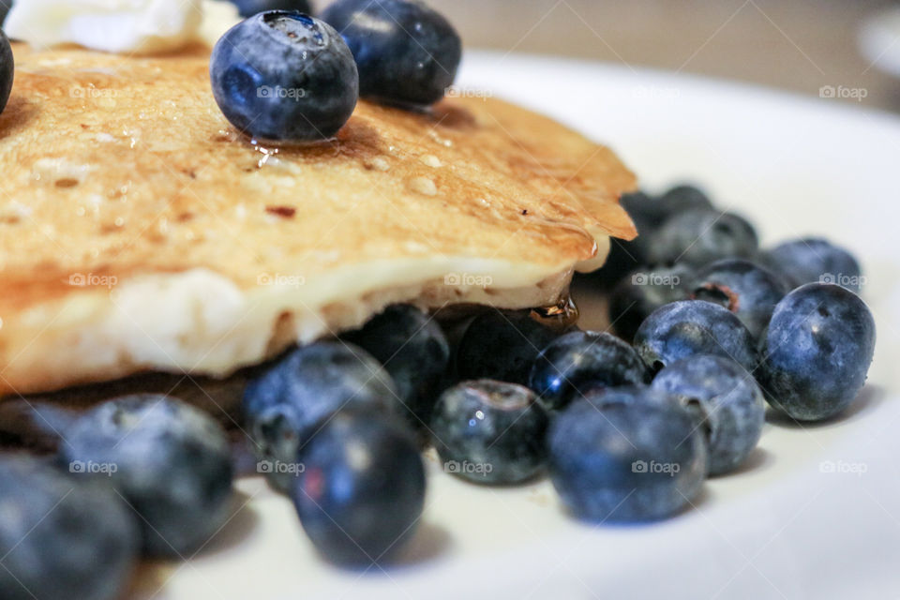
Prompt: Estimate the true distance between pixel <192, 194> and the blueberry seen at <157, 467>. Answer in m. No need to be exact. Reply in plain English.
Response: It comes to 0.03 m.

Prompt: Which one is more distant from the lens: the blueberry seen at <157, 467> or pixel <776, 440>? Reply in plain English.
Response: Pixel <776, 440> is further.

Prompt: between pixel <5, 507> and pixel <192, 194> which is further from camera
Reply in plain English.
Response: Probably pixel <192, 194>.

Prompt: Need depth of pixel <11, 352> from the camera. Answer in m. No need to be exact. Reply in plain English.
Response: 0.12 m from the camera.

